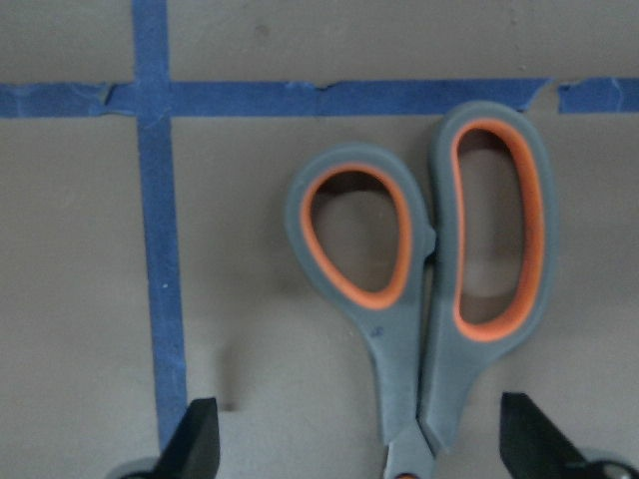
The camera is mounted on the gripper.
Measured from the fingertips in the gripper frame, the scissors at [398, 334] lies one centimetre to the right, three centimetres up and one centimetre back.
